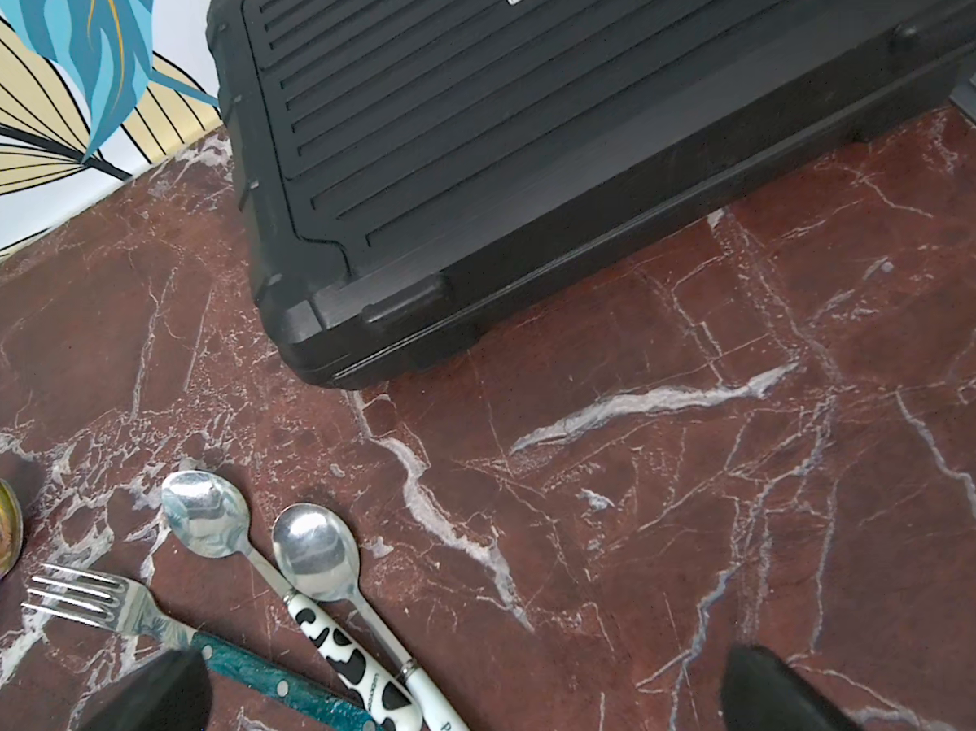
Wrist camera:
1. how much further forward from fingertips to the black case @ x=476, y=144
19.2 cm
2. How far apart sideways are the gripper tips and the black case, and in what direction?
0.5 cm to the right
3. To get the black case straight ahead of the gripper, up or down in its camera view?
up
